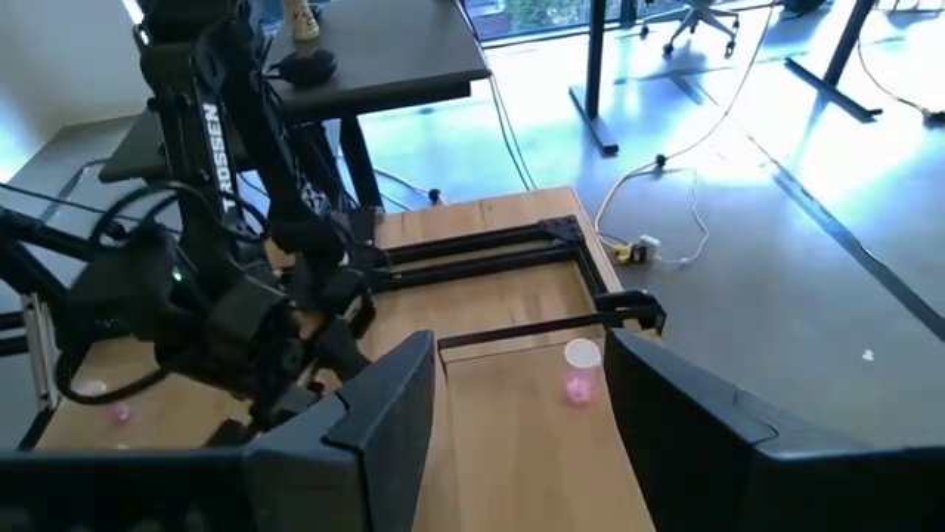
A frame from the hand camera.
(1) How much does the wrist need to advance for the fingertips to be even with the white cap at (x=582, y=352)?
Solution: 9 inches.
(2) What planar move lines the claw up with the white cap at (x=582, y=352), no forward motion?
Solution: 3 inches to the right; 5 inches down.
